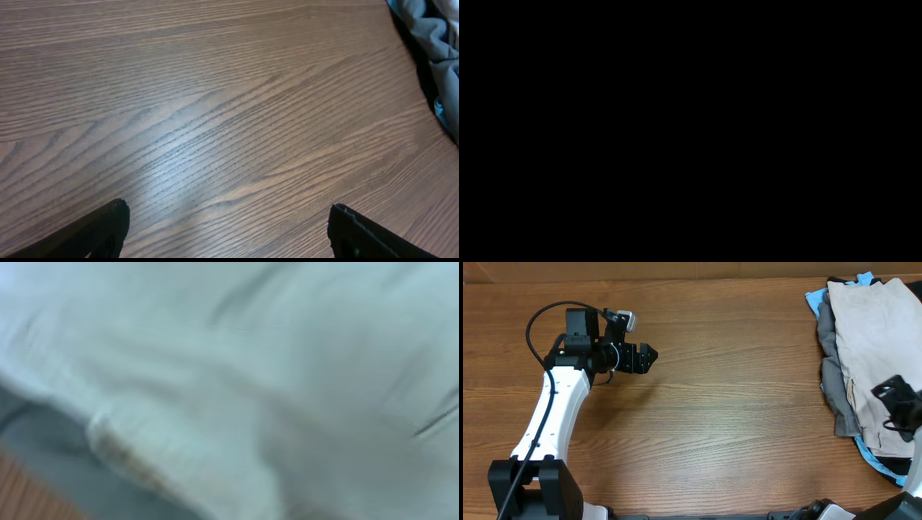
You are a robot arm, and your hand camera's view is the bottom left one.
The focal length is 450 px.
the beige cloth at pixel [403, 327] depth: 16 centimeters
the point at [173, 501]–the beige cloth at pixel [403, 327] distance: 13 centimeters
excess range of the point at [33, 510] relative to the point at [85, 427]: 11 centimeters
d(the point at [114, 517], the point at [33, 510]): 11 centimeters
